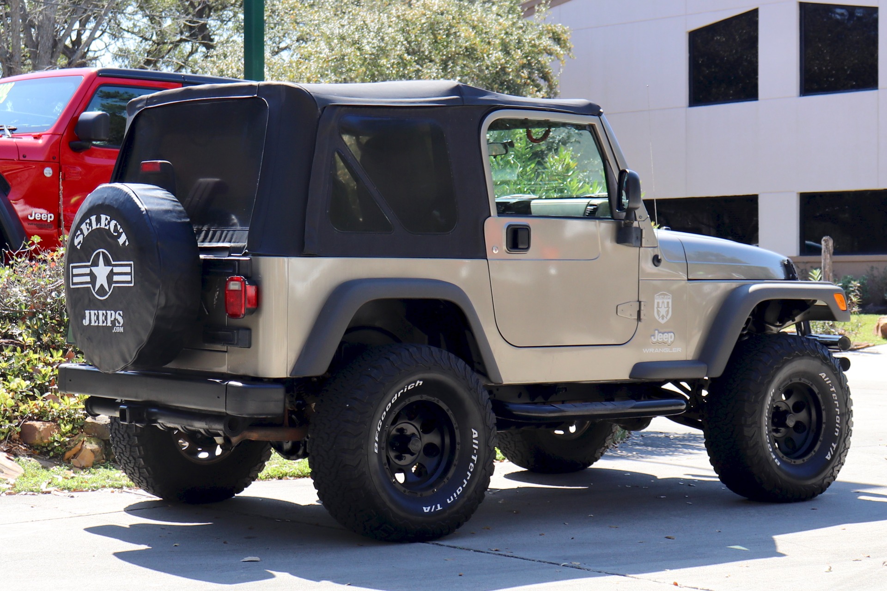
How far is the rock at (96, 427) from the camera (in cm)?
740.6
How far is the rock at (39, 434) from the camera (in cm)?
724.2
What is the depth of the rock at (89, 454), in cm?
732.0
